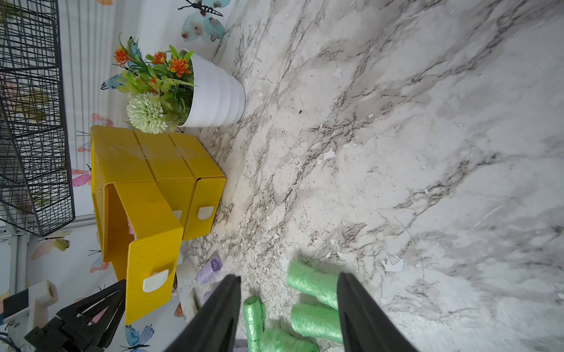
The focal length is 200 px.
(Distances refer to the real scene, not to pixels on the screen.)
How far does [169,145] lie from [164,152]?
0.044 m

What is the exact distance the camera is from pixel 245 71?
42.1 cm

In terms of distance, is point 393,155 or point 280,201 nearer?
point 393,155

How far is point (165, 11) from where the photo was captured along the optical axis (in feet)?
1.294

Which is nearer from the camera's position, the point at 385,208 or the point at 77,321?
the point at 385,208

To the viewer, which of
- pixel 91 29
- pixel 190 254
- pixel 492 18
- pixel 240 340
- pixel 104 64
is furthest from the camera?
pixel 190 254

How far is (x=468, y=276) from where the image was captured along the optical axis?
0.644ft

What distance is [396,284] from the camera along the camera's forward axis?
9.47 inches

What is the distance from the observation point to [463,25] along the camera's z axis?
19.0 centimetres

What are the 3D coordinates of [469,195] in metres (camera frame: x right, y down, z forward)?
(0.183, 0.019, 0.193)

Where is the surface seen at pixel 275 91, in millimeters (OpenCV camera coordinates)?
(-13, -143, 362)

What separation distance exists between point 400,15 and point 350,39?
60 mm

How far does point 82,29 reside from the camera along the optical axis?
1.191ft

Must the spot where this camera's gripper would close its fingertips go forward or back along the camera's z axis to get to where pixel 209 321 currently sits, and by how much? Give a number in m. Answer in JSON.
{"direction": "back", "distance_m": 0.026}

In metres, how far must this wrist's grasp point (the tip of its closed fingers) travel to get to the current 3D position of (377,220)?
0.197

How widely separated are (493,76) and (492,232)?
5.25 inches

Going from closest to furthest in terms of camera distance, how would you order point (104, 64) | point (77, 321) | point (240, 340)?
point (77, 321) → point (104, 64) → point (240, 340)

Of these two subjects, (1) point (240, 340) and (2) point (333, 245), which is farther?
(1) point (240, 340)

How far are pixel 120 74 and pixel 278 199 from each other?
0.452 metres

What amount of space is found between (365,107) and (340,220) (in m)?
0.148

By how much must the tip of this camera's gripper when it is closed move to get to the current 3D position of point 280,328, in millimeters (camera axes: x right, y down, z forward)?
(-7, 227, 287)

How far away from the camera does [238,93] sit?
0.404 m

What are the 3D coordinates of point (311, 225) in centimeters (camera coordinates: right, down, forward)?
(4.6, 7.7, 32.2)

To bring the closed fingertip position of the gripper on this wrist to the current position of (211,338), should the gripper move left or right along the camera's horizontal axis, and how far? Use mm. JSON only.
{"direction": "left", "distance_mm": 26}

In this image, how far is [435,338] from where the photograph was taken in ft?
0.710

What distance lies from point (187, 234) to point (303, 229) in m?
0.321

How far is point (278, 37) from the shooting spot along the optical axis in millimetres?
351
